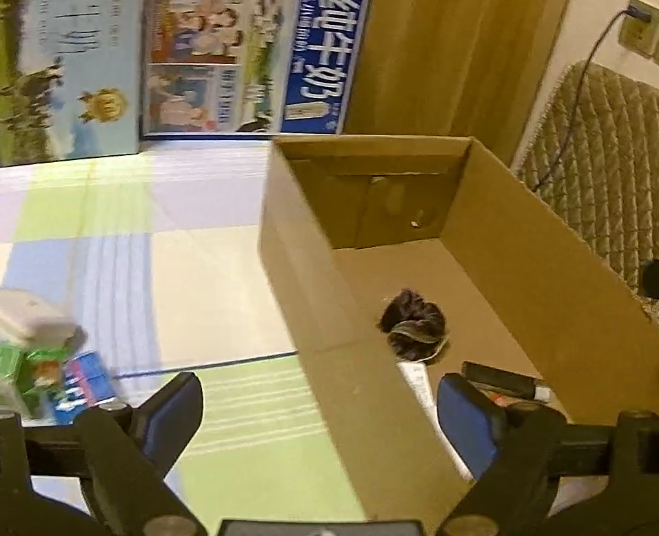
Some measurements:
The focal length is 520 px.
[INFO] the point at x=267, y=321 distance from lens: 44 centimeters.
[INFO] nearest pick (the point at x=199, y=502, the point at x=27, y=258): The point at x=199, y=502.
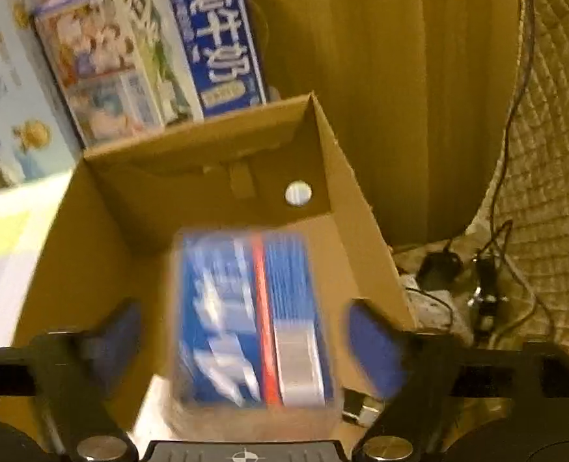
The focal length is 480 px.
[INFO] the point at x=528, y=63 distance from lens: 65 centimeters.
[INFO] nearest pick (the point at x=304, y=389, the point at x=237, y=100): The point at x=304, y=389.
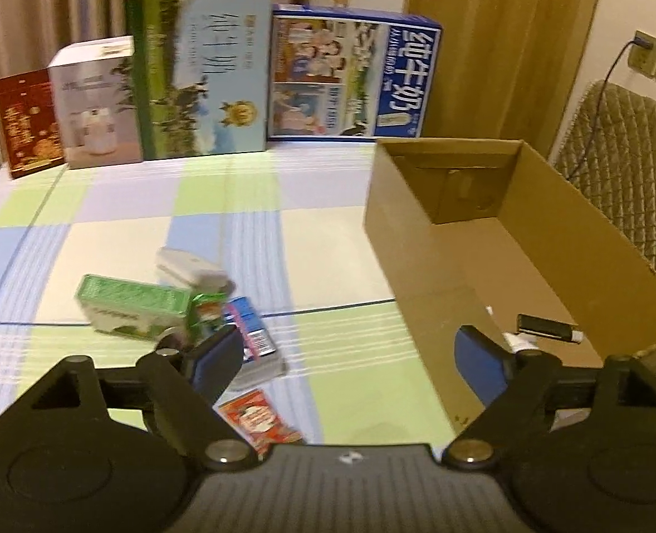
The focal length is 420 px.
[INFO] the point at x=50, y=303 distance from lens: 39 centimeters.
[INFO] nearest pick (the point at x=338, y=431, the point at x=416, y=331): The point at x=338, y=431.
